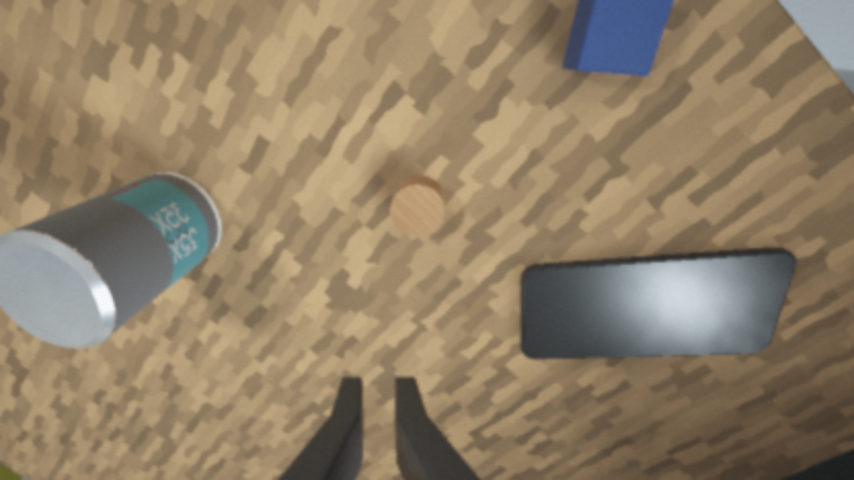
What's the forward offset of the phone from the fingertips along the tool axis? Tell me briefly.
14.7cm more.
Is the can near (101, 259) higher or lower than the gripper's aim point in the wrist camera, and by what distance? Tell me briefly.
1.2cm up.
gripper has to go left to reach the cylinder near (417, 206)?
No.
